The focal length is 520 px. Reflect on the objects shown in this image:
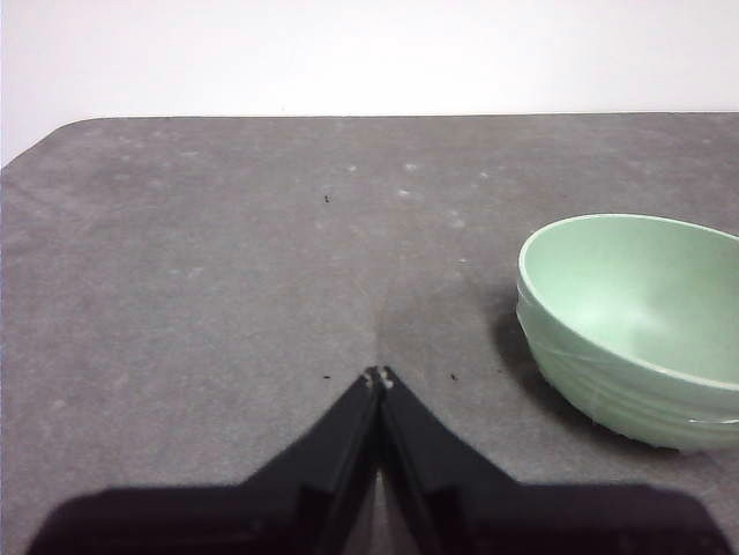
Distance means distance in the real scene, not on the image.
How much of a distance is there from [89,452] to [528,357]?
24.6 centimetres

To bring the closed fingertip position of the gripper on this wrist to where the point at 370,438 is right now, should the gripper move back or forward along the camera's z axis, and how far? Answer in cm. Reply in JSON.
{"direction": "back", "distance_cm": 2.4}

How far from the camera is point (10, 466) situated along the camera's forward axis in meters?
0.251

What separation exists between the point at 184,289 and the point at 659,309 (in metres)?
0.318

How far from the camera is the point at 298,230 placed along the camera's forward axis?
0.459 m

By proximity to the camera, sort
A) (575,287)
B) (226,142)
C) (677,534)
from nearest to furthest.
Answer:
(677,534)
(575,287)
(226,142)

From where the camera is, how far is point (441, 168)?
0.591m

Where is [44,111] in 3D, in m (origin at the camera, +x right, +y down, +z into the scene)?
(-0.451, -0.225, 0.710)

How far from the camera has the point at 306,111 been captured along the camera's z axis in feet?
2.450

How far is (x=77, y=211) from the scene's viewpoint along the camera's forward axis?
0.481 metres

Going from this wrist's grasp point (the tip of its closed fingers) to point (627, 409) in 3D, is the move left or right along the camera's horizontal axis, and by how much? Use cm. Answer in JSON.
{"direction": "right", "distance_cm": 10.9}

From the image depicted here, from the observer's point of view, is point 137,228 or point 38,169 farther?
point 38,169

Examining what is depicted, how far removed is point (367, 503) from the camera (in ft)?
0.374

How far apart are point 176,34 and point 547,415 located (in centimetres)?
65.5

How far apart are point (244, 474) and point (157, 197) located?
34.7cm

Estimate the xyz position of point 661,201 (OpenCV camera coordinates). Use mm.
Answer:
(280, -76, 522)

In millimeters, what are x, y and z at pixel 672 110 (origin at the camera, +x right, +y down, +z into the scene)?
(442, -252, 791)

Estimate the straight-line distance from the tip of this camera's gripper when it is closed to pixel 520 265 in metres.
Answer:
0.165

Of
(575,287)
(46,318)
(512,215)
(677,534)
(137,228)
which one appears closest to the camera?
(677,534)

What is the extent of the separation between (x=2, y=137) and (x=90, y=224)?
403mm

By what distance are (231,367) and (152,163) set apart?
365mm

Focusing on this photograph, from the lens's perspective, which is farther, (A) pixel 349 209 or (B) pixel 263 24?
(B) pixel 263 24

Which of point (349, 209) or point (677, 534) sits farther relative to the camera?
point (349, 209)

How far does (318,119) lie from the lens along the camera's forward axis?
2.423 feet

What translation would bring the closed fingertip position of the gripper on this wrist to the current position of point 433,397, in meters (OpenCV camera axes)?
(0.031, 0.040, 0.163)

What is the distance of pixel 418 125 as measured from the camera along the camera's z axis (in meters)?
0.726

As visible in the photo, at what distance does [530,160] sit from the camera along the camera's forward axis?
61.6cm
